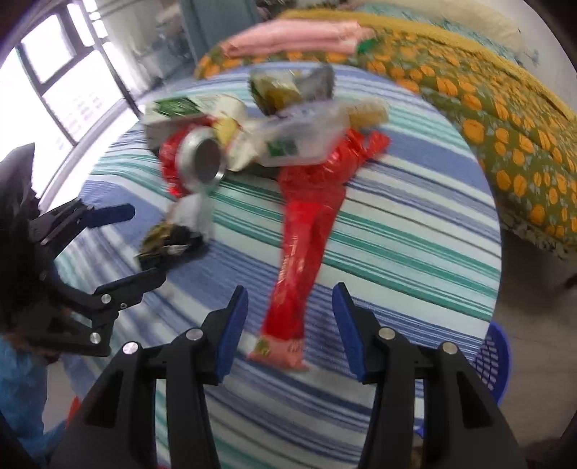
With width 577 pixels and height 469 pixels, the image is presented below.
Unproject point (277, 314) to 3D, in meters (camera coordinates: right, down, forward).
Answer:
(-0.006, 0.042, 0.117)

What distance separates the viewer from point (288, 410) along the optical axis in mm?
113

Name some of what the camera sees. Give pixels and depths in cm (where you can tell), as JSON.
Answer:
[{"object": "long red wrapper", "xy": [307, 245], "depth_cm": 12.7}, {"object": "blue plastic basket", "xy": [494, 360]}]

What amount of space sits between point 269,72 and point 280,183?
0.127 m

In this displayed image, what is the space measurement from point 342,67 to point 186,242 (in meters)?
0.433

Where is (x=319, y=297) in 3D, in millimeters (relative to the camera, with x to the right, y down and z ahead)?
(22, 40, 148)

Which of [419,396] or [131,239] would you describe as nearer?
[419,396]

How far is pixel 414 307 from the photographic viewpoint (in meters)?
0.133

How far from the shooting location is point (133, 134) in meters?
0.336

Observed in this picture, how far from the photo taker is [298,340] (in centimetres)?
11.7

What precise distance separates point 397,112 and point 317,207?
0.745ft

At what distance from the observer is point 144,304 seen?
0.162 m

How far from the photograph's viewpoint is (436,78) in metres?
0.278

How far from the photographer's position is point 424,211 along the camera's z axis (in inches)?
6.59

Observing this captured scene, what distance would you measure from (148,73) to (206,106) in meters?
2.988

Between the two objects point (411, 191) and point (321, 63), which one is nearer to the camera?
point (411, 191)

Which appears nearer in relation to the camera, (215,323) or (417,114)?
(215,323)

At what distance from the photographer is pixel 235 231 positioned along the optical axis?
184 millimetres
